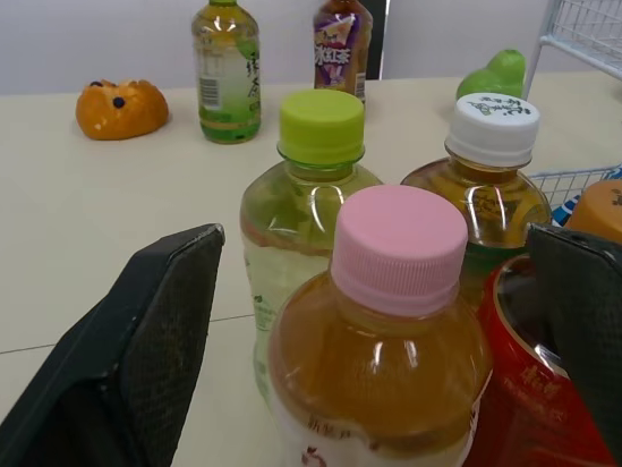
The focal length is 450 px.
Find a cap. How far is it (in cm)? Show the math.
Pixel: (400, 237)
Opposite edges: (334, 237), (461, 262)
Apparent size = sqrt((461 - 334)**2 + (262 - 237)**2) = 129 px
Physical size ~ 2.7 cm
Depth = focal length * physical size / apparent size = 450 * 2.7 / 129 = 9.4 cm
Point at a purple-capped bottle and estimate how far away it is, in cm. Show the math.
Pixel: (342, 22)
Opposite edges: (313, 32), (370, 38)
Apparent size = sqrt((370 - 313)**2 + (38 - 32)**2) = 57 px
Physical size ~ 5.8 cm
Depth = focal length * physical size / apparent size = 450 * 5.8 / 57 = 45.8 cm
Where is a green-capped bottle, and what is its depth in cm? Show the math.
Pixel: (224, 30)
Opposite edges: (194, 59), (259, 55)
Apparent size = sqrt((259 - 194)**2 + (59 - 55)**2) = 65 px
Physical size ~ 5.9 cm
Depth = focal length * physical size / apparent size = 450 * 5.9 / 65 = 40.8 cm
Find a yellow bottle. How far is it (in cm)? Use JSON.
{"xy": [493, 129], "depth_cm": 14.7}
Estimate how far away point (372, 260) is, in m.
0.09
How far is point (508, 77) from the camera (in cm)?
48.3
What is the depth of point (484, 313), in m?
0.13
